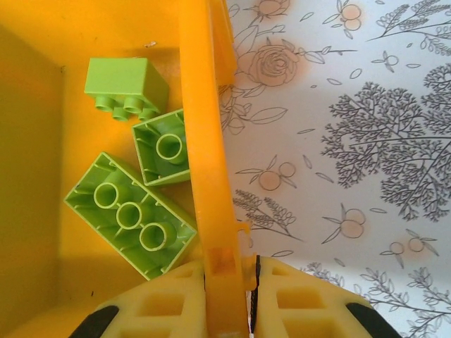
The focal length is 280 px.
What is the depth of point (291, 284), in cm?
7.1
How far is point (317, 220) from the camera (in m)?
0.142
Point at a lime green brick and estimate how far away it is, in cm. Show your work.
Location: (125, 87)
Opposite edges: (84, 89), (168, 89)
Span in the image = 168 − 84 = 84 px
True span ≈ 4.2 cm
Depth = focal length × true span ÷ span in the image = 280 × 4.2 ÷ 84 = 14.0 cm
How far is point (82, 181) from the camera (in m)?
0.136
